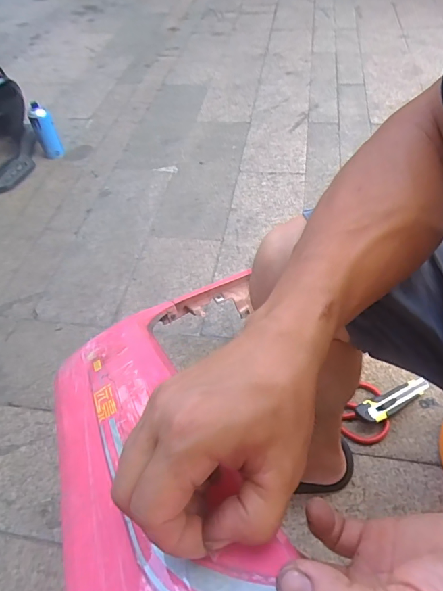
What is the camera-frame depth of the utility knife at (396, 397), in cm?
70.1
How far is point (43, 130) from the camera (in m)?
1.19
